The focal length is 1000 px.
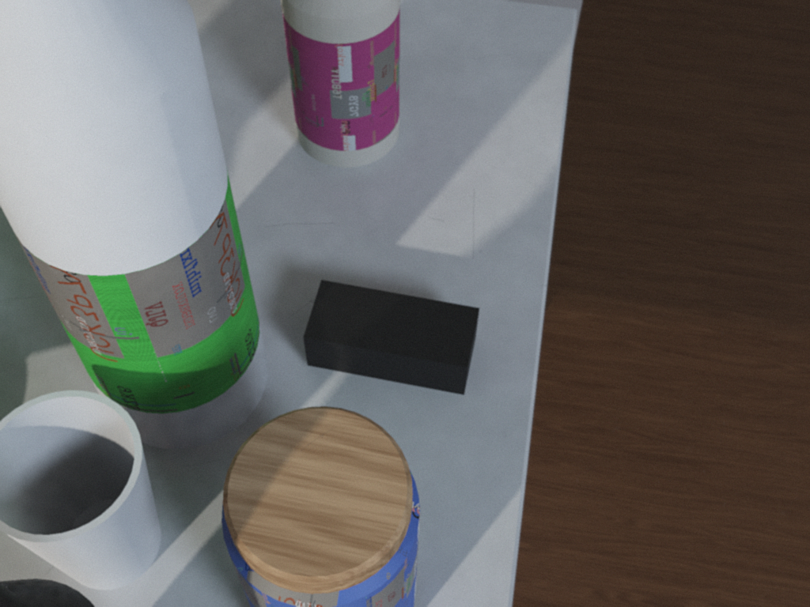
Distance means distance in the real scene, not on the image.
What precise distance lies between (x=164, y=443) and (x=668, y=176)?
120.6cm

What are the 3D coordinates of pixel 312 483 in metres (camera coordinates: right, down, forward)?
(-0.034, 0.066, 0.368)

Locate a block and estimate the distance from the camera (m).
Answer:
(391, 337), 0.514 m

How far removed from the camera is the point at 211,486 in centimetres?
49.9

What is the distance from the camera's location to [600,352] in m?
1.377

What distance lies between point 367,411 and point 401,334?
0.148ft

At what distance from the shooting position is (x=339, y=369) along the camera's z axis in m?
0.534

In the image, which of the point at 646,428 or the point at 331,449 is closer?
the point at 331,449

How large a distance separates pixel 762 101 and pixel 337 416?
1453 mm

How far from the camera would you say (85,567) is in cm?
43.0

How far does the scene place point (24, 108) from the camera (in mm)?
312

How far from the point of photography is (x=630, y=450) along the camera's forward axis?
1.296 m

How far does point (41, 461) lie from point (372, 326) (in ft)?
0.566

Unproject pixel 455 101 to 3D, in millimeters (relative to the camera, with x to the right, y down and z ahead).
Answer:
(33, -131, 648)

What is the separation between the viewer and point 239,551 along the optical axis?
0.362 m

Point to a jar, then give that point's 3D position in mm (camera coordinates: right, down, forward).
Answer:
(322, 513), at (-30, 76, 362)

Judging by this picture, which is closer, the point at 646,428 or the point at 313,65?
the point at 313,65

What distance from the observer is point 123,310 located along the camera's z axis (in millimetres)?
401
